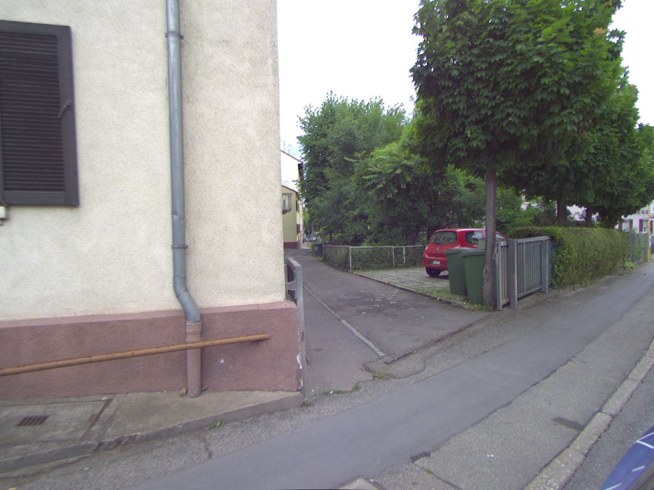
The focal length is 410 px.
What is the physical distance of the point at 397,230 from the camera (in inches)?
767

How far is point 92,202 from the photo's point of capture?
317 cm

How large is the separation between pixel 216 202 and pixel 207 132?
55 centimetres

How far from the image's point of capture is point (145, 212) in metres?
3.25

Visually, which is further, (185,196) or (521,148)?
(521,148)

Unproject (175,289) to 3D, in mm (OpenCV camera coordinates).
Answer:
(-1213, 341, 3240)

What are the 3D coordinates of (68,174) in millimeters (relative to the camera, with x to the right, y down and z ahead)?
(-1971, -516, 3069)

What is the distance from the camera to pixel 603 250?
12.5m

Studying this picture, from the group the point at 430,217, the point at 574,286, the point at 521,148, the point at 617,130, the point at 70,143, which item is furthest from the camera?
the point at 430,217

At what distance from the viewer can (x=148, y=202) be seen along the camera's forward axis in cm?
324

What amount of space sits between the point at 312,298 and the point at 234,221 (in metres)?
6.48

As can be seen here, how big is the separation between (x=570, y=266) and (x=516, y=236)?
1.80 meters

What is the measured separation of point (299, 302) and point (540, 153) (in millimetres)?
5515

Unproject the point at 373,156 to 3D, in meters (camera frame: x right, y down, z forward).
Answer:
(2.16, -3.94, 18.78)

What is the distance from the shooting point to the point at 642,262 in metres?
20.7

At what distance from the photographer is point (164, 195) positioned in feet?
10.7

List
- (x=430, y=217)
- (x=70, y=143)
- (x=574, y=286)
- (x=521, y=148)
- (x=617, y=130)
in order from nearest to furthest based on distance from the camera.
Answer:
1. (x=70, y=143)
2. (x=521, y=148)
3. (x=617, y=130)
4. (x=574, y=286)
5. (x=430, y=217)

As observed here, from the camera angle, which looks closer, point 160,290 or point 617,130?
point 160,290

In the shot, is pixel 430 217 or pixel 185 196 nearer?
pixel 185 196

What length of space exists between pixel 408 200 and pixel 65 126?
16622mm

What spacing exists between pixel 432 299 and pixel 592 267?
5956mm

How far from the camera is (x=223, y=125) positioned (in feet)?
10.9

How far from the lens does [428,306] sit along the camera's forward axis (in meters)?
7.99
